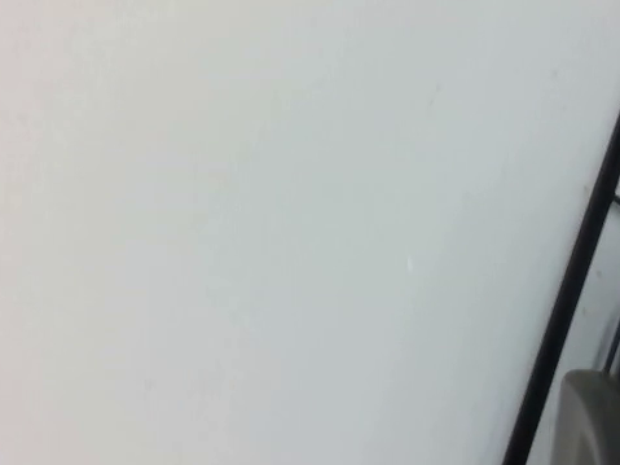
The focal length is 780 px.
**Question:** i need the depth for the surface at (599,446)
[inches]
**Answer:** 4

**Question:** what depth is the surface at (363,421) at
[inches]
**Answer:** 14

**Question:** What's the camera's distance to the surface at (462,235) in inches?
**Answer:** 15

**Question:** Report the depth value at the surface at (539,386). [inches]
**Answer:** 16

**Question:** how far the surface at (539,386) from the surface at (462,235)
[inches]
**Answer:** 4

